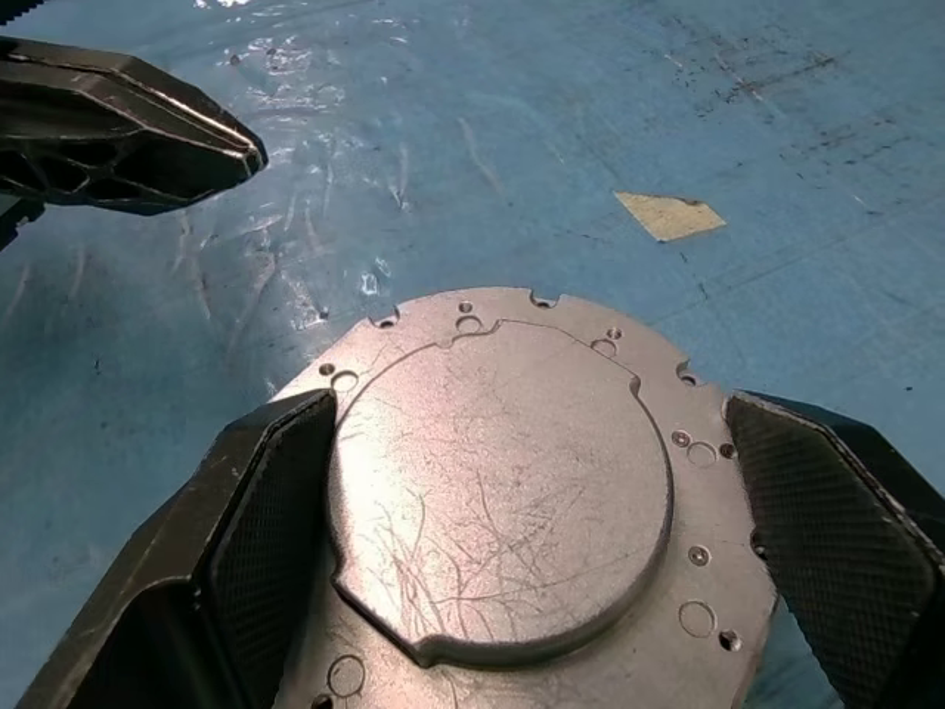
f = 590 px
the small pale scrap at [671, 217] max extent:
29 millimeters.
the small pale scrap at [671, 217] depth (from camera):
189 millimeters.
